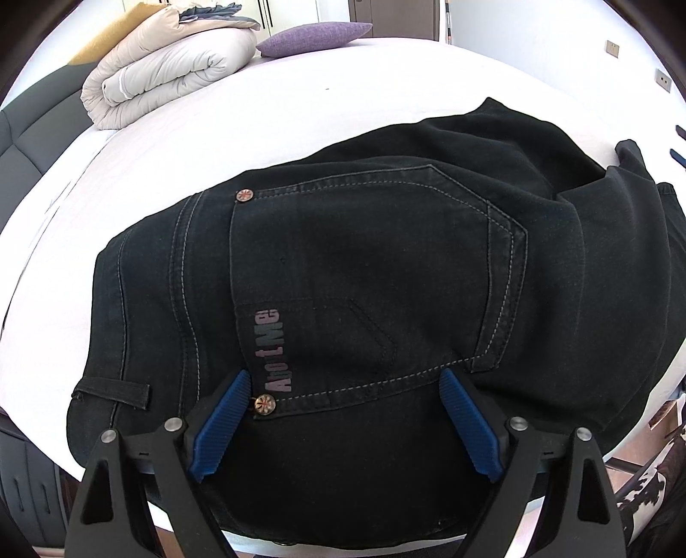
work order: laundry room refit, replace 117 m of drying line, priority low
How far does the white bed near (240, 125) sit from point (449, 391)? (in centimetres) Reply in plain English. approx 37.1 cm
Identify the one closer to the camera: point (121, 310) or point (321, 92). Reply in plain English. Point (121, 310), by the look of it.
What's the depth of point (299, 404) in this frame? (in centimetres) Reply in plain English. I'd say 11.0 cm.
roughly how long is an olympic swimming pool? 50 metres
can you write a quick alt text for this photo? a gripper with two blue-padded fingers reaches over black denim clothing spread on a white bed.
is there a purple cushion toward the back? yes, there's a purple cushion near the top of the photo.
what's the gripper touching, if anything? its fingers look to be pressing into black denim around a stitched pocket.
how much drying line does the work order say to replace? 117 m
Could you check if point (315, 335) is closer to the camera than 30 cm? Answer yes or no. Yes.
